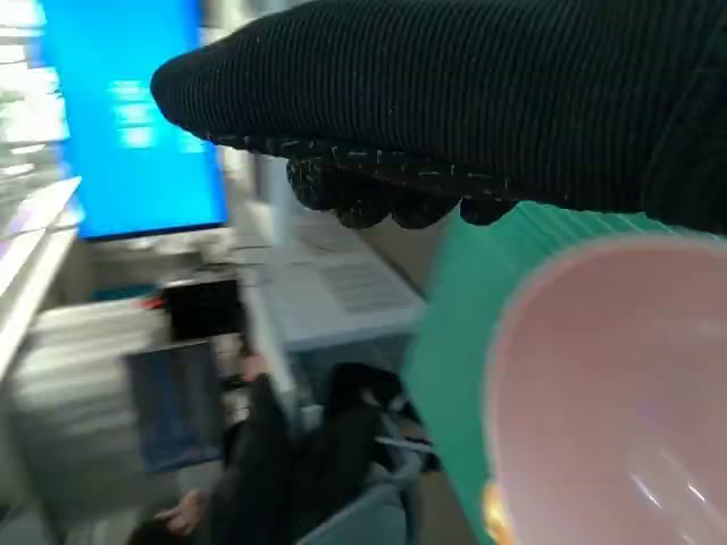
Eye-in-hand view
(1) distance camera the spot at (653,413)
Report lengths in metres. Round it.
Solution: 0.22 metres
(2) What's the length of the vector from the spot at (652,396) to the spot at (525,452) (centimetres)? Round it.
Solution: 7 centimetres
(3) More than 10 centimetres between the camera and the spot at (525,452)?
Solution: Yes
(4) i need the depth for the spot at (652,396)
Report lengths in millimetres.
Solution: 216 millimetres
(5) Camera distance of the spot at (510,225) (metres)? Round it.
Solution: 0.38 metres
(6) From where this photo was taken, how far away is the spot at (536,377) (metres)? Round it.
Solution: 0.24 metres
